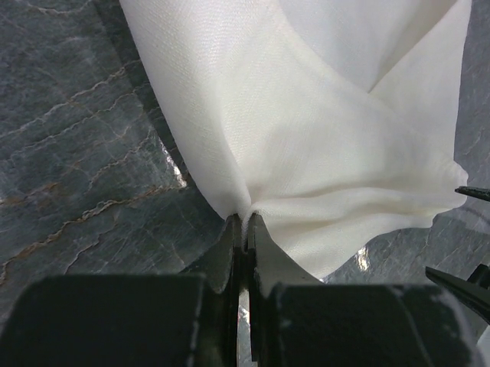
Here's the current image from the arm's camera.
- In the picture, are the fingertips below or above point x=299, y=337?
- above
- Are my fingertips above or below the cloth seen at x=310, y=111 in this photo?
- below
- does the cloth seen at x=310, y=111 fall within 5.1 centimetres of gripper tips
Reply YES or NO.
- NO
